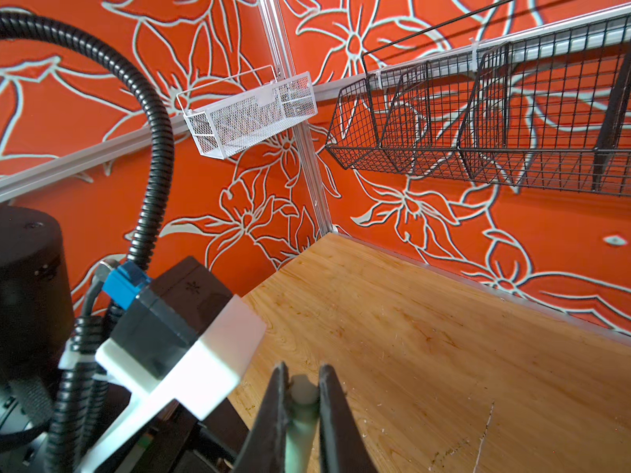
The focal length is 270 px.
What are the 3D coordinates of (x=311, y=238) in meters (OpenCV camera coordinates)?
(-0.017, 0.005, 0.894)

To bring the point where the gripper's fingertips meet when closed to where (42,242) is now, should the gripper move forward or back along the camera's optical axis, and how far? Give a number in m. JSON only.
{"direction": "forward", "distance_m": 0.019}

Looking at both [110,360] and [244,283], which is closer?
[110,360]

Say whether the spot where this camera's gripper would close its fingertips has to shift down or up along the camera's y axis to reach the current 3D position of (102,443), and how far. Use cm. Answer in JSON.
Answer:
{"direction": "down", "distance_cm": 2.9}

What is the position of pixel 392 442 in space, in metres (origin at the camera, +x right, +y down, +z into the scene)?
(0.105, 0.264, 0.376)

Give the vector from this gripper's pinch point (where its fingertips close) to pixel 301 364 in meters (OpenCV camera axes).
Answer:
(-0.022, 0.178, 0.411)

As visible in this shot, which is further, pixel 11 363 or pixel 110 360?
pixel 11 363

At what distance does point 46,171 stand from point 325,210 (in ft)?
2.157

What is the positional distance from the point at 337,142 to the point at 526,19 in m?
0.399

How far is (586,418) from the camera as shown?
1.150ft

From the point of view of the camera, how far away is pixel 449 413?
388 mm

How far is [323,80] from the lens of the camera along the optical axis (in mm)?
616

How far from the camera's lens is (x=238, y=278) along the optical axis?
0.748m

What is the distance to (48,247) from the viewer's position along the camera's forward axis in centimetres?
11.6

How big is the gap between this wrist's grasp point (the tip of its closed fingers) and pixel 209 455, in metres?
0.083

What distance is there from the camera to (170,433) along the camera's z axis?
0.416 feet

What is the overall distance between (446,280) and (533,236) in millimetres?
173

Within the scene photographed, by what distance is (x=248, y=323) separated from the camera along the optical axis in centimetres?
10.8

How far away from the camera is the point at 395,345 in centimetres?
49.0

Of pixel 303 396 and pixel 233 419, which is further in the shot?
pixel 233 419

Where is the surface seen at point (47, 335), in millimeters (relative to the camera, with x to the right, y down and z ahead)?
(-134, 46, 127)

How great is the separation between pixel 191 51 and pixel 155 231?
598mm

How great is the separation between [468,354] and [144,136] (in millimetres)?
697

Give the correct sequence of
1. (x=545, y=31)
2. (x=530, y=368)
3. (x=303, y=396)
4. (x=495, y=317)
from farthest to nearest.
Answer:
1. (x=495, y=317)
2. (x=530, y=368)
3. (x=545, y=31)
4. (x=303, y=396)

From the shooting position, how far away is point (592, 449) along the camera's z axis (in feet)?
1.077

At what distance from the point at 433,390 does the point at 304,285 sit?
35.4 centimetres

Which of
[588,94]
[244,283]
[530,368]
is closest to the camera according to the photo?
[588,94]
